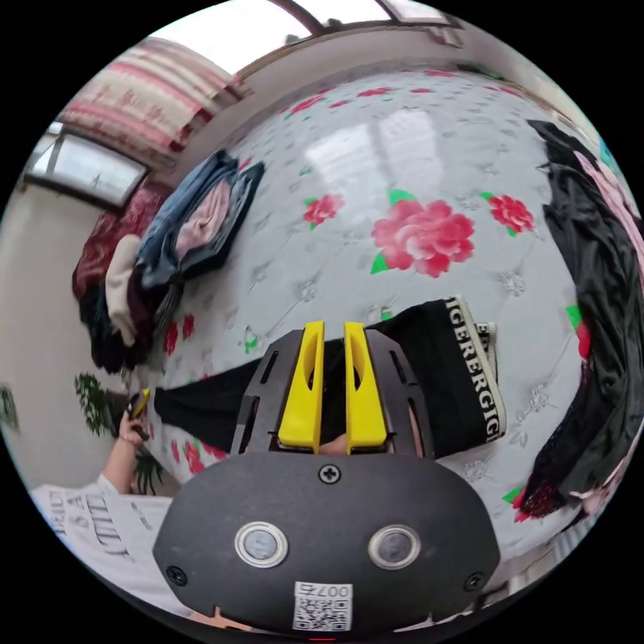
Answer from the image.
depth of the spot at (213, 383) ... 33 centimeters
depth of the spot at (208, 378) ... 35 centimeters
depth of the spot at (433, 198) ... 21 centimeters
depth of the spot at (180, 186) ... 27 centimeters
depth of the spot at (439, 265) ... 20 centimeters
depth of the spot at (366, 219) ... 25 centimeters
